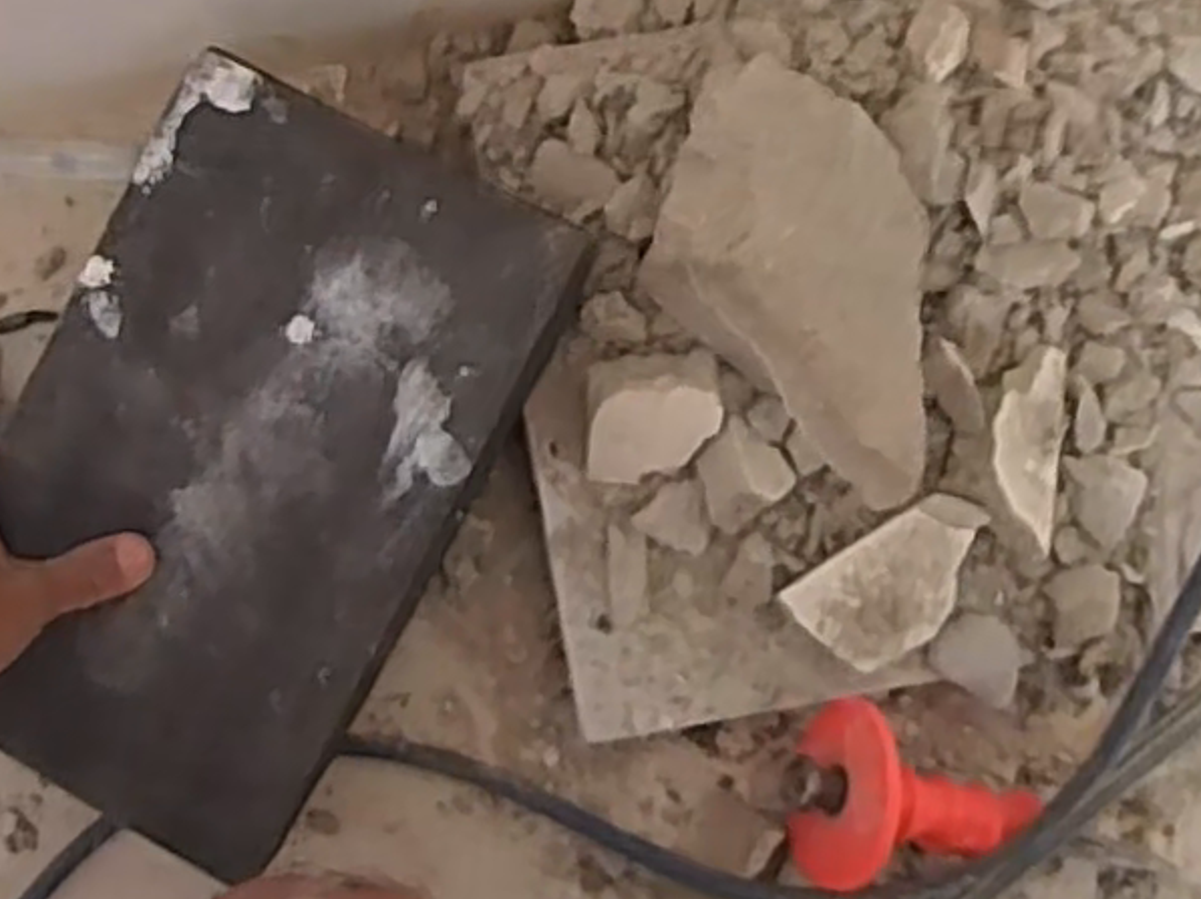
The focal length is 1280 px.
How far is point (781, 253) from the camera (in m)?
0.482
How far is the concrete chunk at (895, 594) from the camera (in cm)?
53.8
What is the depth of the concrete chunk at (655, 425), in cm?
53.2
